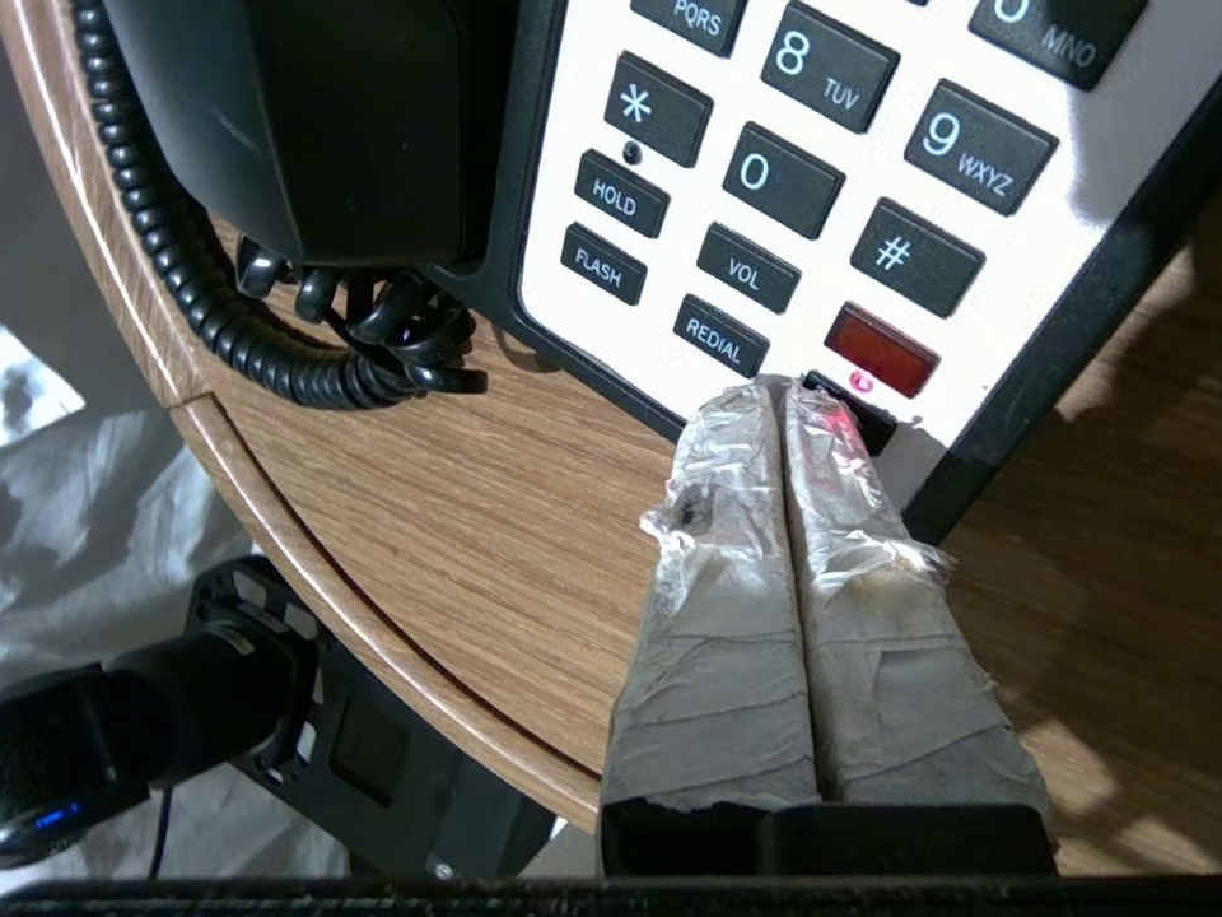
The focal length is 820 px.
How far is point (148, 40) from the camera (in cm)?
10.9
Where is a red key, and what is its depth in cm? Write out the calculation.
Pixel: (880, 352)
Edges: (834, 322), (926, 379)
Size in the image = sqrt((926 - 834)**2 + (379 - 322)**2) = 108 px
Actual size ~ 1.4 cm
Depth = focal length * actual size / size in the image = 820 * 1.4 / 108 = 10.6 cm
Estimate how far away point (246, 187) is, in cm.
11.5
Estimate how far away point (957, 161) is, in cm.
9.3
